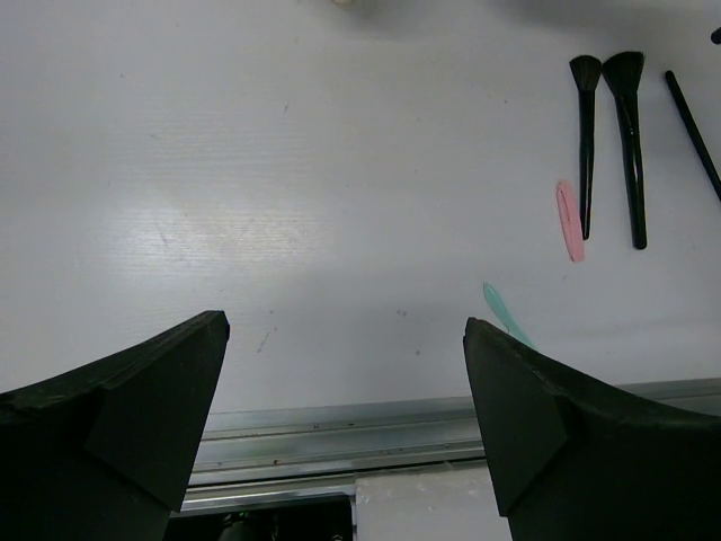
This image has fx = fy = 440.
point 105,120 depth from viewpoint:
37.4 cm.
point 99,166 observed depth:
37.4 cm.
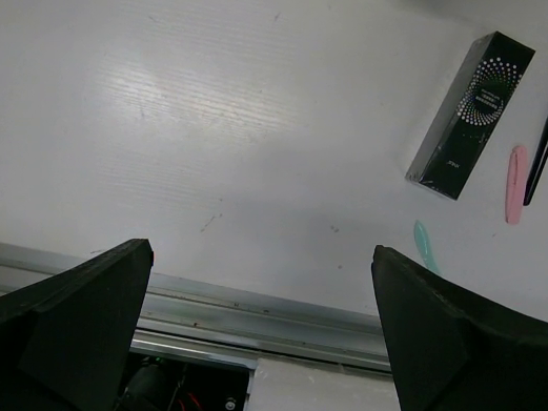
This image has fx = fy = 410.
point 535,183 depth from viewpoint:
40.8 cm.
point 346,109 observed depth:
40.1 cm.
